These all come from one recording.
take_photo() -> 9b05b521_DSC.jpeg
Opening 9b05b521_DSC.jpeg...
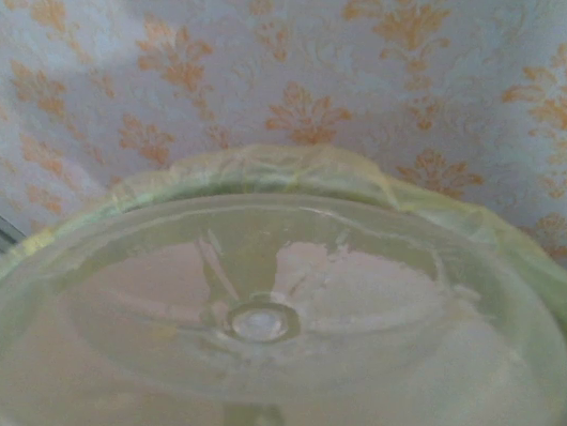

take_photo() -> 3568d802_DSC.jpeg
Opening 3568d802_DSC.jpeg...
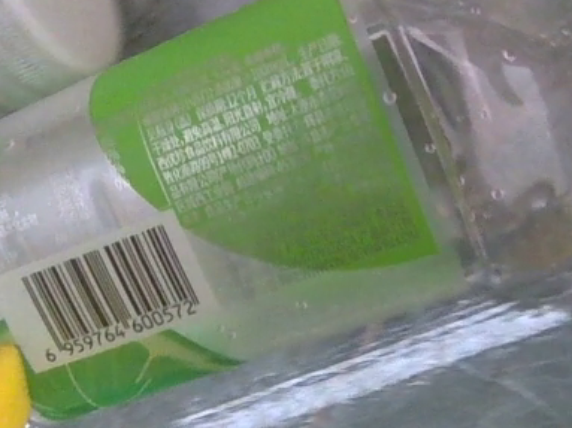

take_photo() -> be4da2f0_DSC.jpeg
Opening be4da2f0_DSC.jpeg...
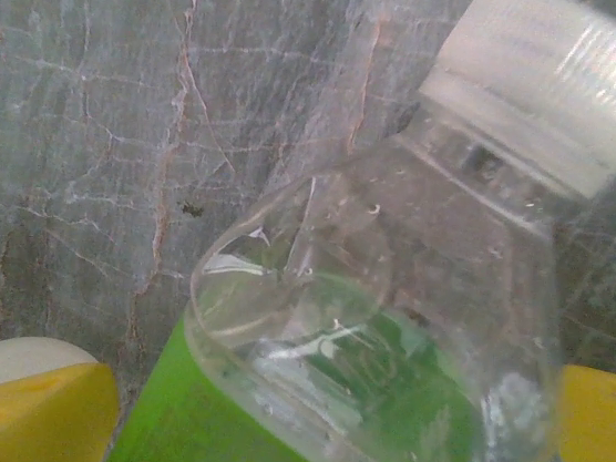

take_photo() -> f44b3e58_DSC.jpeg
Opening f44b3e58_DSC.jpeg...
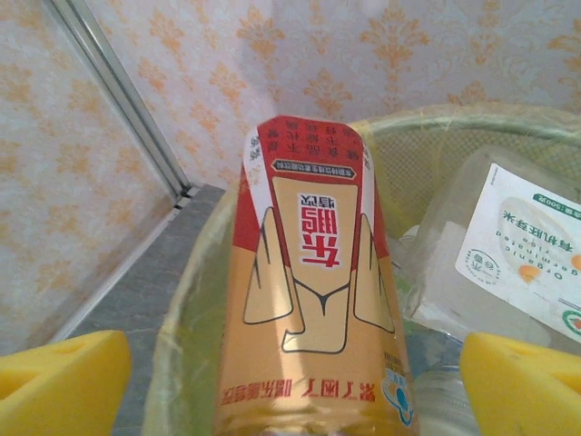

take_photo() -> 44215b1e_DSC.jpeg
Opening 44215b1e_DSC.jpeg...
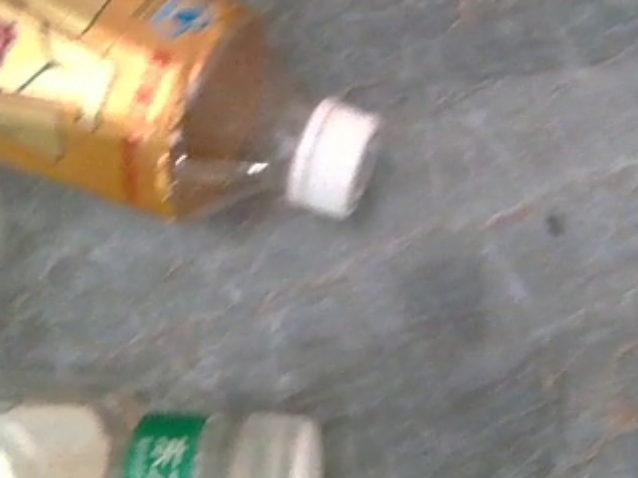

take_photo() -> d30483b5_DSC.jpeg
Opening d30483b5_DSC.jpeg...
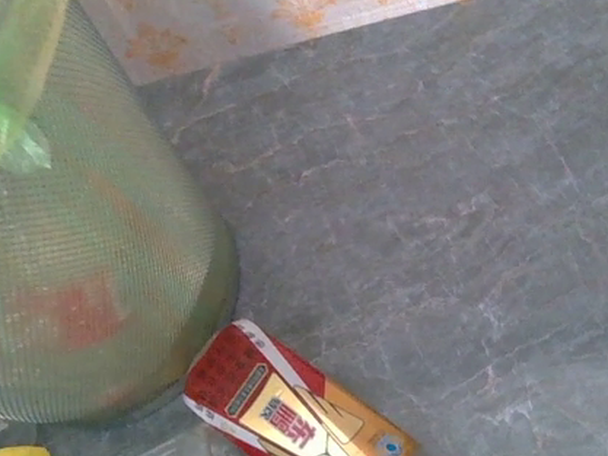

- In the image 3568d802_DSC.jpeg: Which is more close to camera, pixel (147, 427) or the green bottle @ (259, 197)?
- Of pixel (147, 427) and the green bottle @ (259, 197), the camera is closer to the green bottle @ (259, 197).
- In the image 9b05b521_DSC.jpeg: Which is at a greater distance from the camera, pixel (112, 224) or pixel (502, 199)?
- Between pixel (112, 224) and pixel (502, 199), the greater distance from the camera belongs to pixel (502, 199).
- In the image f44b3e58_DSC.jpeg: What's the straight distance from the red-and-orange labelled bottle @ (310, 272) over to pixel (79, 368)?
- The distance from the red-and-orange labelled bottle @ (310, 272) to pixel (79, 368) is 0.07 m.
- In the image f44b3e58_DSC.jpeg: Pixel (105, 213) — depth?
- From where the picture was taken, pixel (105, 213) is about 0.61 m away.
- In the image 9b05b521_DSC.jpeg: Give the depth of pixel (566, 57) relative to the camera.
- The camera sees pixel (566, 57) at a depth of 0.20 m.
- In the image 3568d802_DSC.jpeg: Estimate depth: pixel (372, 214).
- From the lens, pixel (372, 214) is about 0.09 m away.
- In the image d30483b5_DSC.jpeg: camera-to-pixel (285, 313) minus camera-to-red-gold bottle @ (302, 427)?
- The distance from the camera to pixel (285, 313) exceeds that to the red-gold bottle @ (302, 427) by 0.11 m.
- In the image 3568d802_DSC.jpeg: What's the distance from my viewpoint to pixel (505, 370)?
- The z-distance from the camera to pixel (505, 370) is 0.14 m.
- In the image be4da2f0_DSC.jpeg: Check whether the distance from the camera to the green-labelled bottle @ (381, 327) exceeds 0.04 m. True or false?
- true
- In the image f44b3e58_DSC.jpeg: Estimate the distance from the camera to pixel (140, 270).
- Seen from the camera, pixel (140, 270) lies at a depth of 0.57 m.
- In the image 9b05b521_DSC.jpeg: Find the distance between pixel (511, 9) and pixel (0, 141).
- Going straight from pixel (511, 9) to pixel (0, 141) covers 0.44 m.
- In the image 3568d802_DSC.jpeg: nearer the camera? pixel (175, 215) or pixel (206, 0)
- Looking at pixel (175, 215) and pixel (206, 0), what sits nearer the lens is pixel (175, 215).
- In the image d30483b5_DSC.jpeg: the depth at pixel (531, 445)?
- Seen from the camera, pixel (531, 445) lies at a depth of 0.34 m.
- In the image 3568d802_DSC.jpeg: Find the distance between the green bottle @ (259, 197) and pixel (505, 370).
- A straight line from the green bottle @ (259, 197) to pixel (505, 370) would be 0.09 m long.
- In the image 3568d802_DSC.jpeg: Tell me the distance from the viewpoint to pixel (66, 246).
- The scene depth at pixel (66, 246) is 0.09 m.
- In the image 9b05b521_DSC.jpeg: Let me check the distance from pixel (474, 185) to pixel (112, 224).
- Between pixel (474, 185) and pixel (112, 224), the distance is 0.22 m.
